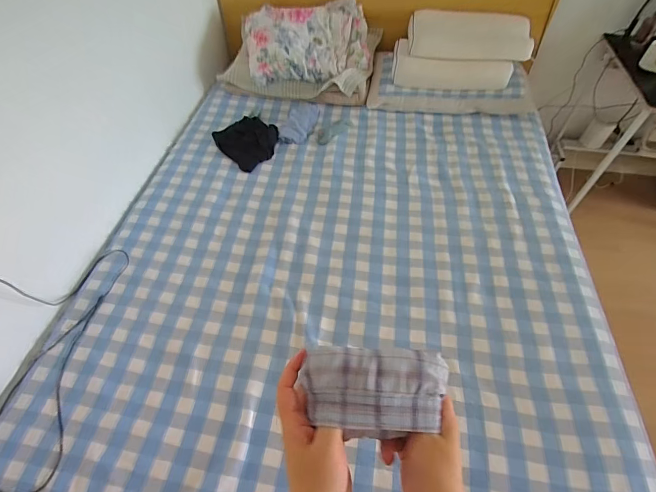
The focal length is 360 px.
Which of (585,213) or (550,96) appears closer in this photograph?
(550,96)

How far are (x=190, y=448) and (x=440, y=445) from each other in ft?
2.18

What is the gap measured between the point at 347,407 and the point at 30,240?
131.9 cm

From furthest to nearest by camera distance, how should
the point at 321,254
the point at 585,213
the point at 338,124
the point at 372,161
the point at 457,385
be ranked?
the point at 585,213
the point at 338,124
the point at 372,161
the point at 321,254
the point at 457,385

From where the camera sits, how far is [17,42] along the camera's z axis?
1.05m

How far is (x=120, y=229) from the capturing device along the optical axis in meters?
1.18

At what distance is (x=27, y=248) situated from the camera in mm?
1165

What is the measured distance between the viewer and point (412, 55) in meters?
1.53

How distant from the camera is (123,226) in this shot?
1.18 metres

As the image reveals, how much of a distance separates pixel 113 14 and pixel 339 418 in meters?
1.63

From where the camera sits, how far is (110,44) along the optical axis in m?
1.35

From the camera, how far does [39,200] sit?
117.0 cm

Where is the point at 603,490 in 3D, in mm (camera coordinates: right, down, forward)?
(563, 501, 724)

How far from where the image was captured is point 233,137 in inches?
55.95

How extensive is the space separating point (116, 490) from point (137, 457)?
6.7cm

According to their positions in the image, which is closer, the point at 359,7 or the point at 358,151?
the point at 358,151

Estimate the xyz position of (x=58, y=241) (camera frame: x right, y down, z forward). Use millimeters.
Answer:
(-965, -13, 1258)

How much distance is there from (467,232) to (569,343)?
16.44 inches

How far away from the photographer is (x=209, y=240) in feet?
3.75

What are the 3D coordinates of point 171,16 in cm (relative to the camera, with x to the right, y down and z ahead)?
(-66.6, -97.3, 154.7)

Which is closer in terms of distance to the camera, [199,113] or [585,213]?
[199,113]

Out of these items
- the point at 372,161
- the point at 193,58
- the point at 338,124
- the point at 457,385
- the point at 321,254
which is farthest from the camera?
the point at 193,58

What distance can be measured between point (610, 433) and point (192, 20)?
206.7 cm
